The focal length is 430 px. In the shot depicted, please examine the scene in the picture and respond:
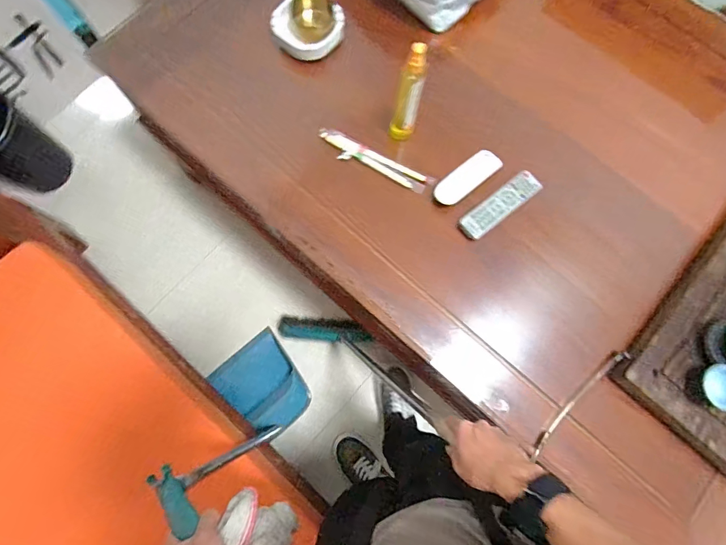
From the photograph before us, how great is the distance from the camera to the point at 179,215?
1351 millimetres

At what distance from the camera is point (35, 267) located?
887 mm

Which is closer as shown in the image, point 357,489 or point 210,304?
point 357,489

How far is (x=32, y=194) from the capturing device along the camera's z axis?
125.7 centimetres

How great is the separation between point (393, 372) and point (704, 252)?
72.0 cm

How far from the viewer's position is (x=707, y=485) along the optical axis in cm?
69.9

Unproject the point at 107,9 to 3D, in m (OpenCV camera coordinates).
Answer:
(-0.750, -0.772, 1.269)

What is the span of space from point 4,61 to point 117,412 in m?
0.976

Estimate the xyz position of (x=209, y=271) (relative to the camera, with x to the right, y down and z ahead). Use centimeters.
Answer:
(-48.1, -0.3, 135.4)

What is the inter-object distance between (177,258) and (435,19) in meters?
0.999

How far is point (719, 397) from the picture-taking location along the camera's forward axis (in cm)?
66.7

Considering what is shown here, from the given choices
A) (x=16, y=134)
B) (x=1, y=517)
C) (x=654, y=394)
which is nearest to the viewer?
(x=654, y=394)

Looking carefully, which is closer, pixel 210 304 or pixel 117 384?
pixel 117 384

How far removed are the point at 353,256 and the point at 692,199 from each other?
0.917 m

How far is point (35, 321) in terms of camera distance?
95.8 centimetres

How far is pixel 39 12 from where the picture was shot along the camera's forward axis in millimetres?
1139

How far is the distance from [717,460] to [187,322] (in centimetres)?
129.0

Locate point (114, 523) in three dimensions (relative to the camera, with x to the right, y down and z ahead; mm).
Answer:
(-659, 663, 1139)

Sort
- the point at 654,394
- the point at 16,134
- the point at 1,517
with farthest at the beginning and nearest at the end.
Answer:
the point at 16,134, the point at 1,517, the point at 654,394

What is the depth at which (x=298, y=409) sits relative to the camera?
112.1cm

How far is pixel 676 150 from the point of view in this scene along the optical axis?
3.589 feet

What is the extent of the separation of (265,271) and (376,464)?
662 mm

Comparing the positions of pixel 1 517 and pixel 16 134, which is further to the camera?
pixel 16 134
